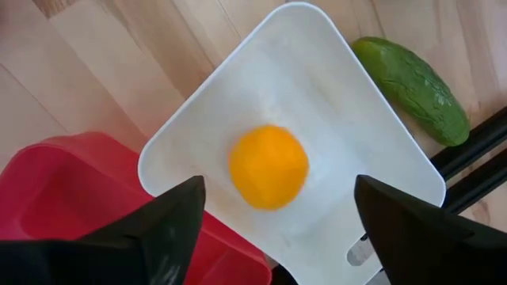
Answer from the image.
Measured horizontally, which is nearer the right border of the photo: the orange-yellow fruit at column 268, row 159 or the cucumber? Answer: The cucumber
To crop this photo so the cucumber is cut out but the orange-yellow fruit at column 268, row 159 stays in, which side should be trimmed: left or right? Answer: Right
